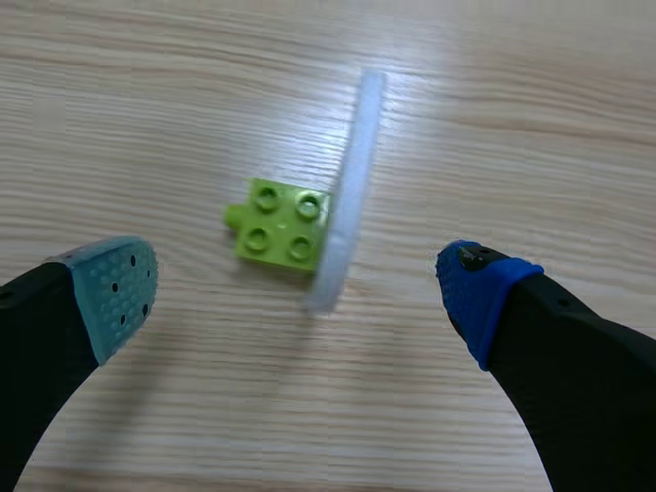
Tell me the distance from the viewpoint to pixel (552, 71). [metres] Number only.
0.209
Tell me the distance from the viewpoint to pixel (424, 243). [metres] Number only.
0.186
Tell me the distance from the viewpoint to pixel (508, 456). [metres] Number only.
0.174
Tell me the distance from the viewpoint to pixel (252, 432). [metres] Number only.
0.165
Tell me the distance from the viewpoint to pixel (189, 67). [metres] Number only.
0.186
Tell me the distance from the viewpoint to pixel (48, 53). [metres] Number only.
0.179
